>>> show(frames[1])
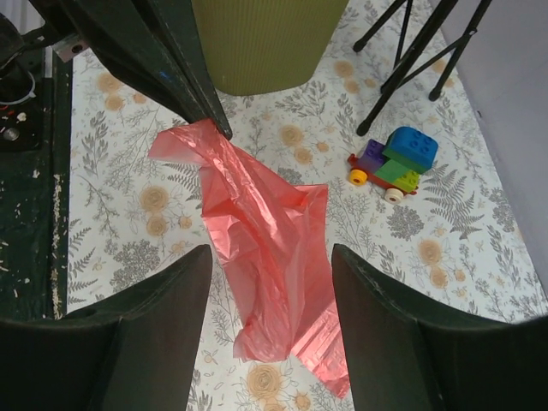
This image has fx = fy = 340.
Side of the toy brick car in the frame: right.
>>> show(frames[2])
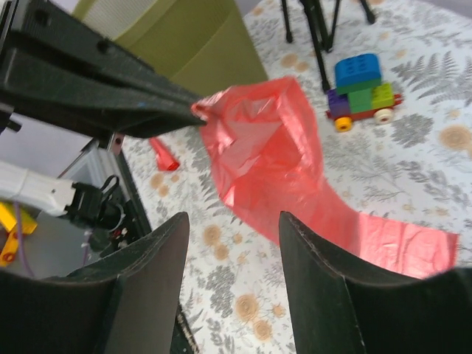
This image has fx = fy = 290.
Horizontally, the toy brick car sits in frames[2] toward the right.
